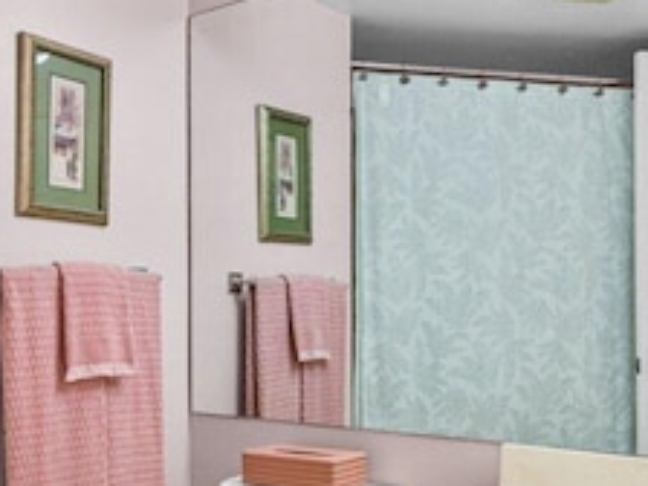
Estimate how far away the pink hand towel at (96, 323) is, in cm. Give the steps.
Opposite edges: (93, 264), (99, 380)
True size ~ 26.6 cm
Apparent size = sqrt((99 - 93)**2 + (380 - 264)**2) = 116 px
Focal length ~ 870 px
Depth = focal length * true size / apparent size = 870 * 26.6 / 116 = 199.5 cm
